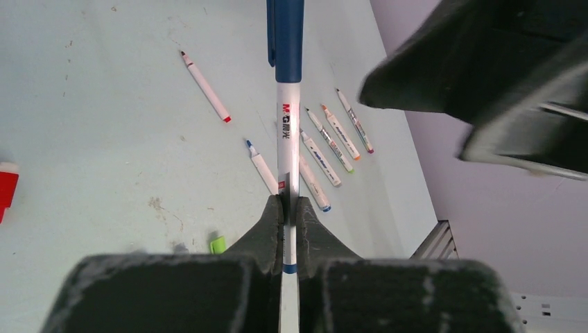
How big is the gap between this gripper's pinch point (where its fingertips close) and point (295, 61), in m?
0.071

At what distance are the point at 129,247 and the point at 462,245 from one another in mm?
760

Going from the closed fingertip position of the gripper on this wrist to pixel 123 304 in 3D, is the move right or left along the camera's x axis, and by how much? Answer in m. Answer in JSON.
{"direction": "left", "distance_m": 0.016}

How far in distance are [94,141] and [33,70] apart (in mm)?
66

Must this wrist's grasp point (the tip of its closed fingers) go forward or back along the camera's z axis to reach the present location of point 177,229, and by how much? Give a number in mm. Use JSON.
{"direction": "forward", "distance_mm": 131}

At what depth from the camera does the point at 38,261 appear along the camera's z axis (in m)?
0.209

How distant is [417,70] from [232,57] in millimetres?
281

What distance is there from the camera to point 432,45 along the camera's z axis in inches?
5.40

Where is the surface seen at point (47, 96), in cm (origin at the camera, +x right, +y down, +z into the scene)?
(-19.4, -5.5, 23.0)

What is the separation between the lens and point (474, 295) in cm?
3.2

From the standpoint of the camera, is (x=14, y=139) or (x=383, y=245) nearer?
(x=14, y=139)

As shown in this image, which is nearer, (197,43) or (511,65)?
(511,65)

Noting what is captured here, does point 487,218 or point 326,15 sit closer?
point 326,15

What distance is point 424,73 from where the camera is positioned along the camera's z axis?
145 millimetres

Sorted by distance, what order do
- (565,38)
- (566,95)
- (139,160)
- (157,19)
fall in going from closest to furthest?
(566,95), (565,38), (139,160), (157,19)

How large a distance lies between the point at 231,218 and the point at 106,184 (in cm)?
12.5

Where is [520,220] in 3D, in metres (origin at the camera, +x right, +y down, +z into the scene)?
(0.496, 0.117, 0.653)

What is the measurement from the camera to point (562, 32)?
0.133m

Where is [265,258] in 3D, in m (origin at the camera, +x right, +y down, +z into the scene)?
(-0.008, 0.022, 0.072)

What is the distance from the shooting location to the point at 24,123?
0.715ft

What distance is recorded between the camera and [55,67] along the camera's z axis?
23.8 centimetres

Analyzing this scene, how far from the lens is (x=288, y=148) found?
0.404 ft

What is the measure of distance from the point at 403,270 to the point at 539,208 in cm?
78.0

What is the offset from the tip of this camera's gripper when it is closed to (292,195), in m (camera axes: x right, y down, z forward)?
(0.001, -0.005, -0.018)

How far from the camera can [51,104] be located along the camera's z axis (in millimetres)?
231

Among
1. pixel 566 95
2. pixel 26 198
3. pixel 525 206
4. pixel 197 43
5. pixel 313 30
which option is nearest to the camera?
pixel 566 95

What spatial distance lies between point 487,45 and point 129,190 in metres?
0.280
